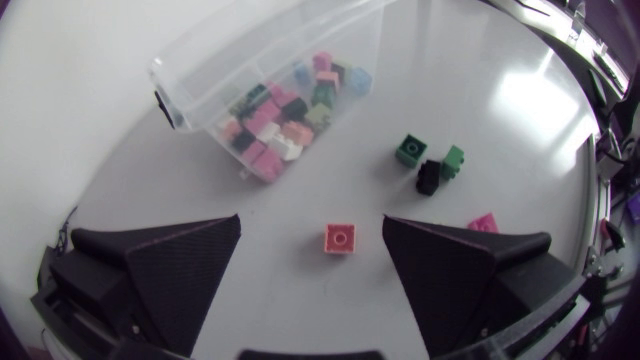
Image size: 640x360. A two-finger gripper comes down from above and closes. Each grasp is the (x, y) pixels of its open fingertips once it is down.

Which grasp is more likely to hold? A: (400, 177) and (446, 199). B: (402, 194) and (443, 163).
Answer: A

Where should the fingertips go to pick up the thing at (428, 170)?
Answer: [[407, 180], [444, 184]]

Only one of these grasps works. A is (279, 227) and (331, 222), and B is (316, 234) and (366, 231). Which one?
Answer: B

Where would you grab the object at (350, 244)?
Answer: [[317, 240], [364, 241]]

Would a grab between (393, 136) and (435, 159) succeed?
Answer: Yes

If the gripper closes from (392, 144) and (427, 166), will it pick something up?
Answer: No

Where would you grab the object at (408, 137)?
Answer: [[384, 157], [432, 149]]

